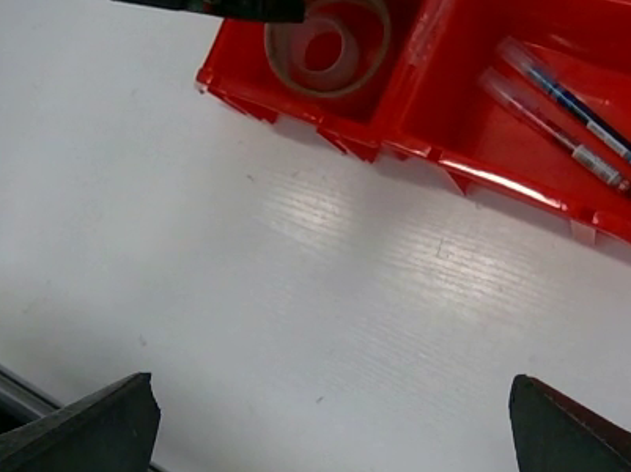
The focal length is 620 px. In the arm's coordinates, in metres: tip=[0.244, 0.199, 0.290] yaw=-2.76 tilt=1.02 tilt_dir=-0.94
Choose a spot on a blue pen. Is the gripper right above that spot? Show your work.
Blue pen: at (515, 54)
Going straight down, the gripper lands at: (505, 378)
Error right in the picture ≈ 0.014 m
Error up in the picture ≈ 0.211 m
Picture right, in the arm's axes = (cos(yaw), sin(yaw)) = (cos(-2.76), sin(-2.76)) = (-0.928, -0.372)
Picture up, in the arm's axes = (-sin(yaw), cos(yaw)) = (0.372, -0.928)
Move = error right × picture right + error up × picture up = 0.014 × (-0.928, -0.372) + 0.211 × (0.372, -0.928) = (0.065, -0.201) m
New position = tip + move = (0.244, 0.199) + (0.065, -0.201) = (0.309, -0.002) m
Distance to move = √(0.065² + (-0.201)²) = 0.211 m
Lined up (within 0.02 m)? 0.211 ≥ 0.02, so no
